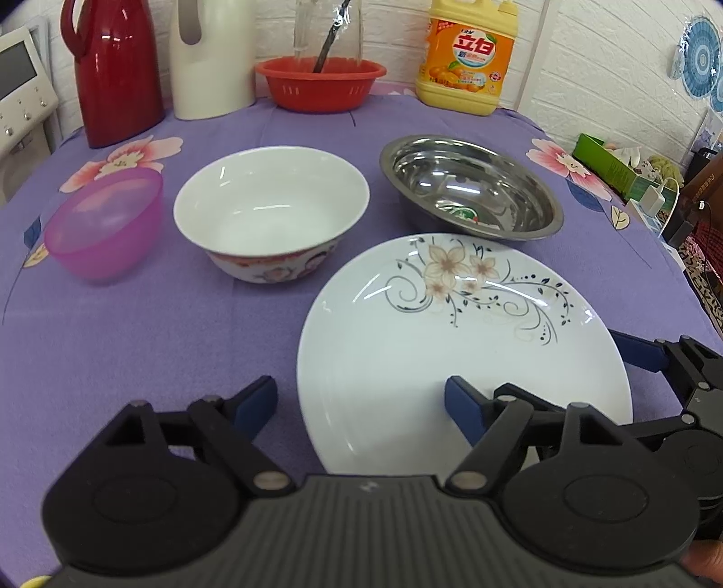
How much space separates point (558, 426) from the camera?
83 millimetres

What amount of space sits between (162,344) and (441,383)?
15.5cm

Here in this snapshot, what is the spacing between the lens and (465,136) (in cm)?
39.7

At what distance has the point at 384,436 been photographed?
146 millimetres

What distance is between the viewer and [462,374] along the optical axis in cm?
17.5

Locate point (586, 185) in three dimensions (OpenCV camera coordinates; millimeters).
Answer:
(295, -159, 380)

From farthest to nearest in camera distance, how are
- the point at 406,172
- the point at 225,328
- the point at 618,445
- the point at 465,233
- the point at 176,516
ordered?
the point at 406,172, the point at 465,233, the point at 225,328, the point at 618,445, the point at 176,516

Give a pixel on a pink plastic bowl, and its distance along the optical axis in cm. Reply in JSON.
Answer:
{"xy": [104, 222], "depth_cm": 20.4}

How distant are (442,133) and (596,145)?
532 mm

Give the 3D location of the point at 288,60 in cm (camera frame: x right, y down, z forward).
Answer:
(-13.4, -37.8, 42.2)

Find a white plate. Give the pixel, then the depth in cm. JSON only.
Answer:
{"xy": [452, 357], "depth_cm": 18.0}

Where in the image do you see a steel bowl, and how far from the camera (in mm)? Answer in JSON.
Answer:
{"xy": [470, 185], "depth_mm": 267}

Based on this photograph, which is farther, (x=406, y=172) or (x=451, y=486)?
(x=406, y=172)

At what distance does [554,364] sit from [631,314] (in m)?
0.12

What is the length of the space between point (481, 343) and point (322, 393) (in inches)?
3.93

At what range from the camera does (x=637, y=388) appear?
18.0cm

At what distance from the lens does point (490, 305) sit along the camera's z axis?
20.1 cm

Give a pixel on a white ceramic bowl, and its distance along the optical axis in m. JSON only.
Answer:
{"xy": [270, 212], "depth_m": 0.221}

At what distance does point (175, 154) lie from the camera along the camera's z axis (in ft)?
0.97

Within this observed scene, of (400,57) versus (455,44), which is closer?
(455,44)

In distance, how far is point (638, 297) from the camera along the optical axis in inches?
9.55
